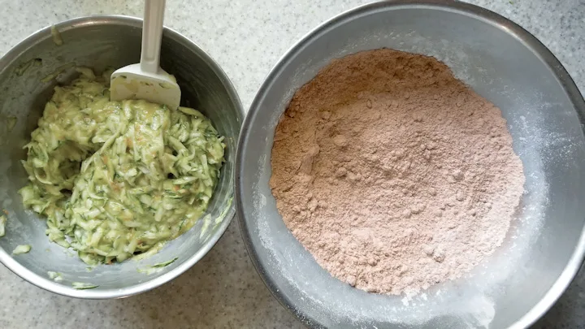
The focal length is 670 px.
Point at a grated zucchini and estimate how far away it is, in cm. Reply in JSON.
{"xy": [119, 171], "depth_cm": 50.2}
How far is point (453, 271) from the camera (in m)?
0.508
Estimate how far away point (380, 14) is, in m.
0.480
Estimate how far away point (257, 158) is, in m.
0.490
